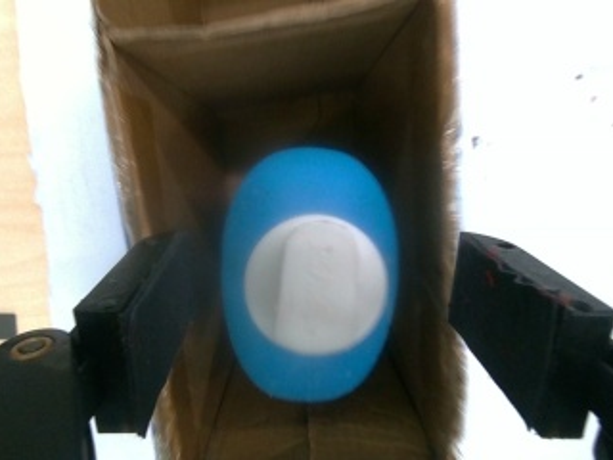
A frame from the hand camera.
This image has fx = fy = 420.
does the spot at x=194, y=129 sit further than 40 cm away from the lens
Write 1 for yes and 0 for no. 0
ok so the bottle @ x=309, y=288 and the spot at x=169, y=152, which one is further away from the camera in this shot spot at x=169, y=152
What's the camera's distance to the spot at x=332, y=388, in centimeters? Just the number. 11.5
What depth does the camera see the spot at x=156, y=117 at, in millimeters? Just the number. 144
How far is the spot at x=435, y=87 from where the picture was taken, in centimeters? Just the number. 12.0
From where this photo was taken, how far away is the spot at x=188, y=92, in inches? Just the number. 7.4
